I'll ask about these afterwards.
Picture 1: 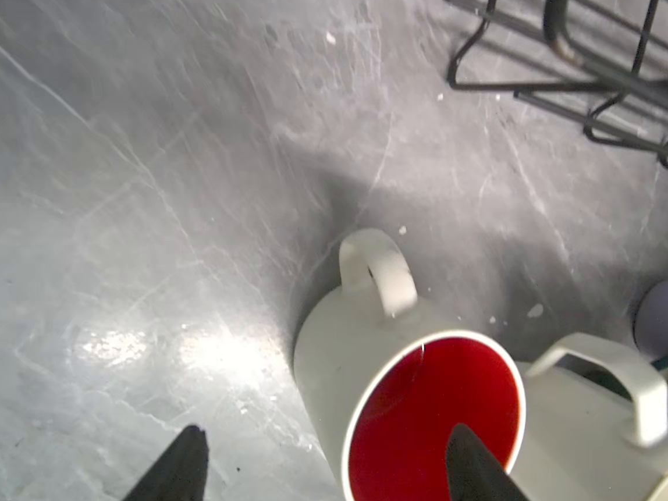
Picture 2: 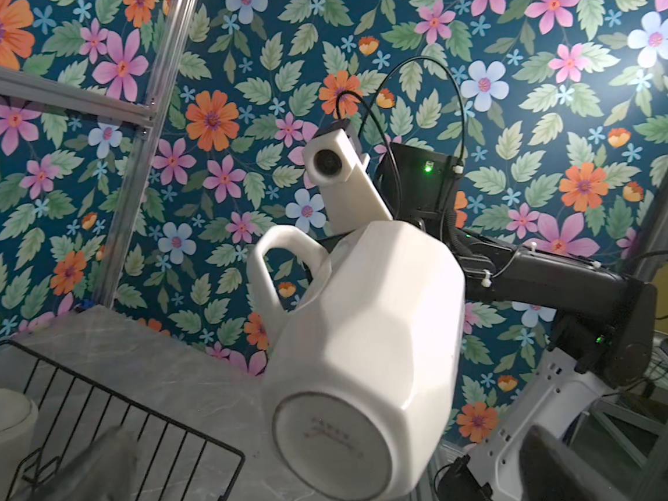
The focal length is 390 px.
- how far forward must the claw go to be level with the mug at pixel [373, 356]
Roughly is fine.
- approx. 41 mm
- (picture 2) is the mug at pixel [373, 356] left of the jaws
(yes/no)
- no
